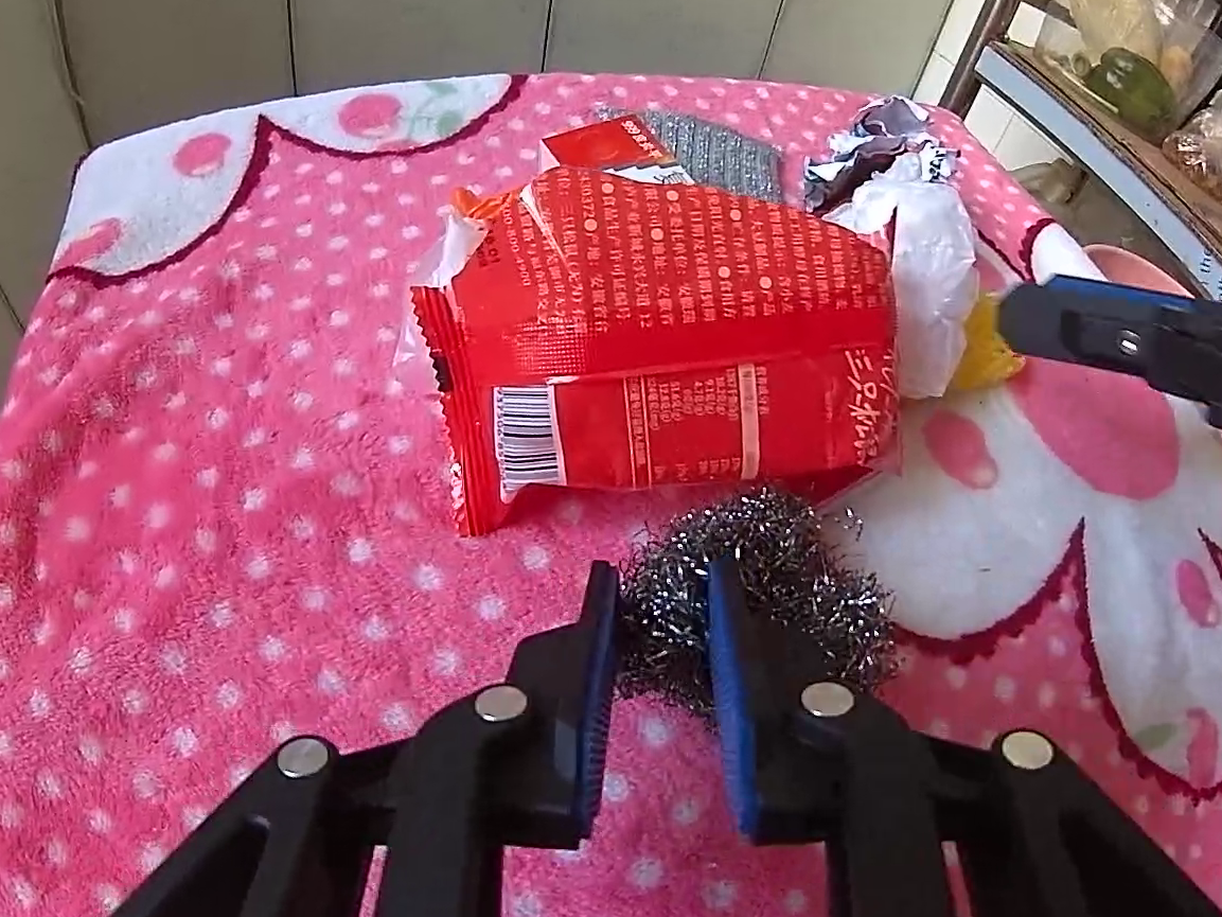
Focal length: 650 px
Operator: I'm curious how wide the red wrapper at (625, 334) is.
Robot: 6.8 centimetres
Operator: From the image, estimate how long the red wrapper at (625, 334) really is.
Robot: 11.2 centimetres
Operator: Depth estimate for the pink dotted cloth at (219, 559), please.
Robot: 13.6 centimetres
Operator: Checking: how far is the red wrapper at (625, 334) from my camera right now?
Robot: 13.5 centimetres
